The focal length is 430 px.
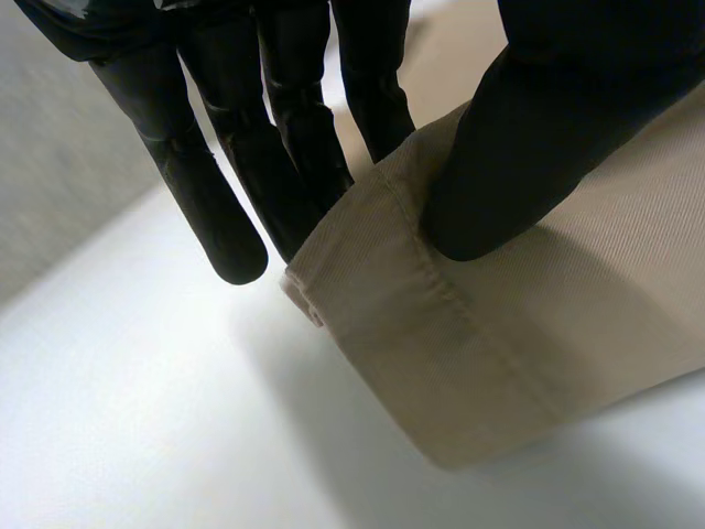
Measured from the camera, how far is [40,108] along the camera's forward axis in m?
0.53

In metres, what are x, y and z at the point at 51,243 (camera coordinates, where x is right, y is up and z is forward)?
(-0.407, 0.034, 0.576)

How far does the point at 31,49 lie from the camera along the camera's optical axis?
0.51m

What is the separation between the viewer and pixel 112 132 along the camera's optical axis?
580 millimetres

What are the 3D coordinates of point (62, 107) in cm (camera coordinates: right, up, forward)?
(-37.0, 20.4, 54.4)

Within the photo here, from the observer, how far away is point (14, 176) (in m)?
0.54

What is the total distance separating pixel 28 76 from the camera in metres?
0.52

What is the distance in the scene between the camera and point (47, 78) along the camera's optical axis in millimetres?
529

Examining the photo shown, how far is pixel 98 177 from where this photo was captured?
0.58m

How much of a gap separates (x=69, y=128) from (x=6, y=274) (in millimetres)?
209

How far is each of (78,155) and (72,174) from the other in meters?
0.03

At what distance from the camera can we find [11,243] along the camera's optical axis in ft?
1.82

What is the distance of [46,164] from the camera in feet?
1.81

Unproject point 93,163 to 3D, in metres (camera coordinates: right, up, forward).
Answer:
(-0.351, 0.141, 0.577)
